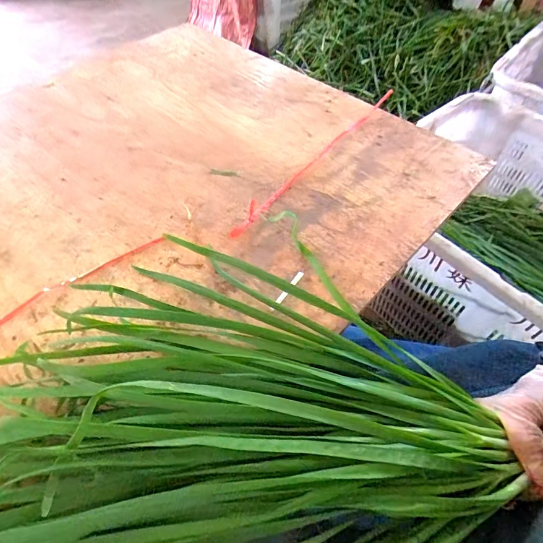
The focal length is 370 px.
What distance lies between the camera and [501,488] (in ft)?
0.881

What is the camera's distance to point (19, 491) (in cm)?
22.0

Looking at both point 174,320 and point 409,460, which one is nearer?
point 409,460

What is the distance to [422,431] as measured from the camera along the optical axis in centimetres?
27.8

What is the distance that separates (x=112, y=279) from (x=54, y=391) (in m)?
0.122

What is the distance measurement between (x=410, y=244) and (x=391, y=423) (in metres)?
0.184

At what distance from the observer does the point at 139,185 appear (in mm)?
428

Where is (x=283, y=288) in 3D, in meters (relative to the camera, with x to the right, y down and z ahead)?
(0.011, 0.015, 0.322)

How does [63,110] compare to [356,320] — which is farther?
[63,110]

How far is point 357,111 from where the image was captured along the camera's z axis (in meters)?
0.519

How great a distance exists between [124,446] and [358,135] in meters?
0.445

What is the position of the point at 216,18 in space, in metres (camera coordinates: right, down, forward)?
(-0.264, -1.205, 1.748)

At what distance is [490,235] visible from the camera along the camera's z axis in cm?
78.9

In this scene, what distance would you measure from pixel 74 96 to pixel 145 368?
0.478 m

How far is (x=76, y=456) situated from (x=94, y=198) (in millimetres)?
287

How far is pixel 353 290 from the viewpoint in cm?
34.7

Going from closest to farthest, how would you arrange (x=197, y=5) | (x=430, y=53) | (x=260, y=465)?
(x=260, y=465), (x=430, y=53), (x=197, y=5)

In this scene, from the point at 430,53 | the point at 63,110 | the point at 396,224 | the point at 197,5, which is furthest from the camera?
the point at 197,5

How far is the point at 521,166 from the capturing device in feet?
2.745

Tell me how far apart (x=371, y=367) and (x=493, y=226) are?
680 mm

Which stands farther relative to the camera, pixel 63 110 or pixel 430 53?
pixel 430 53

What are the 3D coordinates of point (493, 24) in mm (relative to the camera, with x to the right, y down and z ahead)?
(795, -886, 1314)

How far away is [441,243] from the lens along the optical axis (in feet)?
1.850
